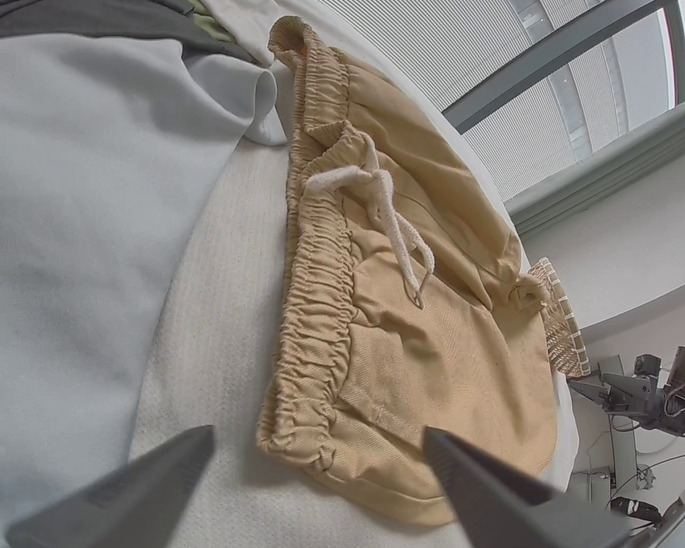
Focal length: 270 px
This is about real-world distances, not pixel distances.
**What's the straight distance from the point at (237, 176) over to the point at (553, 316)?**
57 centimetres.

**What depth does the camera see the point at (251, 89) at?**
11 centimetres.

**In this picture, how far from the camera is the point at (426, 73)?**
111 centimetres.

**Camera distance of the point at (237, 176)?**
13 centimetres.

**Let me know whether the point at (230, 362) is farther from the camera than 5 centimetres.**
Yes.

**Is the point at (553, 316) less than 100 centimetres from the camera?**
Yes.

